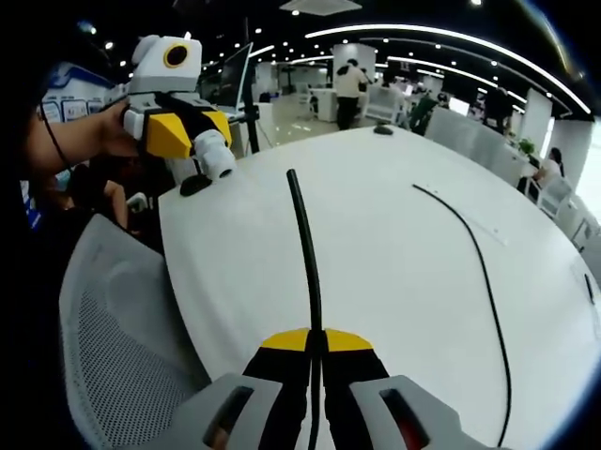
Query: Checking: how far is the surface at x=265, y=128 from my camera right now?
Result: 184.7 cm
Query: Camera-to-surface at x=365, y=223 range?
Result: 35.5 cm
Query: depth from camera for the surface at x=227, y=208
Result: 39.2 cm
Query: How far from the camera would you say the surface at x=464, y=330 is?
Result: 19.3 cm
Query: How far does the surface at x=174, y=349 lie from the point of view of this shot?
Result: 18.2 cm
